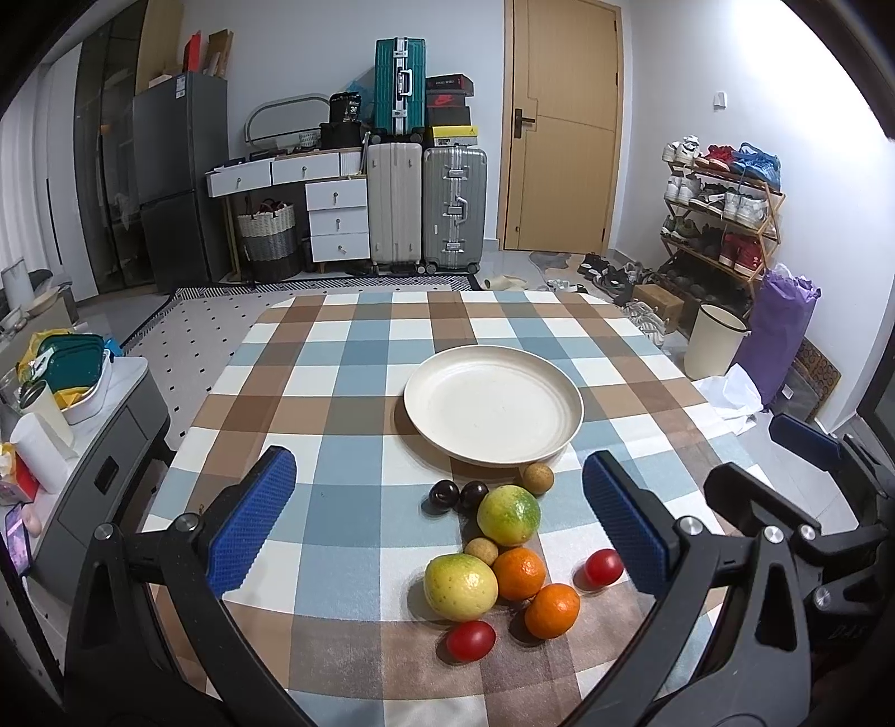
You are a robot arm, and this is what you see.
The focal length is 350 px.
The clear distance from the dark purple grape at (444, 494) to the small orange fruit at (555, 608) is 103 millimetres.
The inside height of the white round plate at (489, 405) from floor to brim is 22 millimetres.
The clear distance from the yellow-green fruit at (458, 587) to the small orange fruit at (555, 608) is 22 millimetres.
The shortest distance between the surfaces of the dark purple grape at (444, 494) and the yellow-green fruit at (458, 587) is 62 millimetres.
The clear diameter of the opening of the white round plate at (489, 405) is 184 millimetres.
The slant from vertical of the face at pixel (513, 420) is 88 deg.
